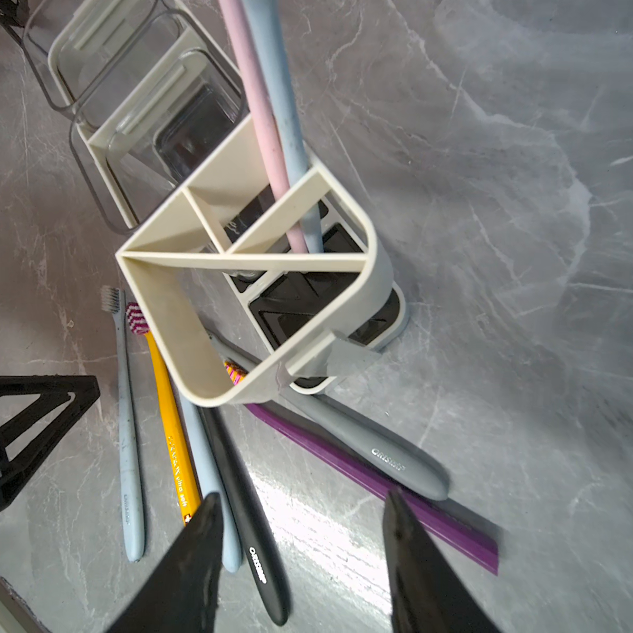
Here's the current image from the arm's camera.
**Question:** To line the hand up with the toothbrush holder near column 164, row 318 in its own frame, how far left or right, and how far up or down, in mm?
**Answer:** Left: 53 millimeters, up: 26 millimeters

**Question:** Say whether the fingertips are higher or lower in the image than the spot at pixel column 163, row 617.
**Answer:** Higher

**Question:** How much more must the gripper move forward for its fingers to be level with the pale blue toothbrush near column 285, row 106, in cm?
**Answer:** 3.2 centimeters

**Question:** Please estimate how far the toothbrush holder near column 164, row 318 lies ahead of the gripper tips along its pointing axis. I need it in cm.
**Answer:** 5.4 centimeters

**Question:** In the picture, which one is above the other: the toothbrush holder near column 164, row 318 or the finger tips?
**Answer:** The toothbrush holder near column 164, row 318

